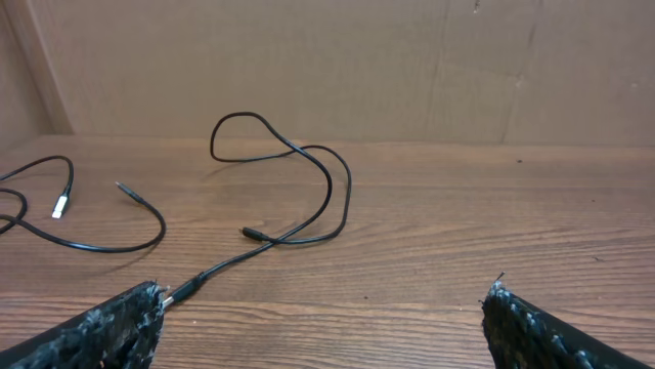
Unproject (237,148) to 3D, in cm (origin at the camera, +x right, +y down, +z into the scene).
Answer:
(-16.1, -6.6, 58.9)

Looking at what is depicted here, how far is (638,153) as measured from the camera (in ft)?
1.922

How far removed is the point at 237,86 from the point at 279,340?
0.450m

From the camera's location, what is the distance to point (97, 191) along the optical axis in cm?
46.0

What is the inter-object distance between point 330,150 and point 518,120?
0.347 metres

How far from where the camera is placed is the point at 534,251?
36.1cm

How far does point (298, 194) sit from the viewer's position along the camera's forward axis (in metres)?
0.458

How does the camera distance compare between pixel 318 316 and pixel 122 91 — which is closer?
pixel 318 316

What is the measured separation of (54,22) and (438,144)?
686 mm

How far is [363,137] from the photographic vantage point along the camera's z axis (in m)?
0.623

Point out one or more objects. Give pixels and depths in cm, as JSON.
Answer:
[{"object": "brown cardboard wall", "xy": [410, 62], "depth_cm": 55.5}]

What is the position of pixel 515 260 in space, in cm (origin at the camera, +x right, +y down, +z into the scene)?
(19.7, 8.0, 34.8)

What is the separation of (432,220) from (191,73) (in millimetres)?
467

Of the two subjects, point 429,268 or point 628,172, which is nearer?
point 429,268

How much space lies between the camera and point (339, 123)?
610 mm

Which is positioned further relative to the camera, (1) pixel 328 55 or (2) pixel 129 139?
(2) pixel 129 139

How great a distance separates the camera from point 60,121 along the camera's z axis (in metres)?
0.628

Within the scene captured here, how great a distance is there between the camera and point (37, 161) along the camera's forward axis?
0.536 metres
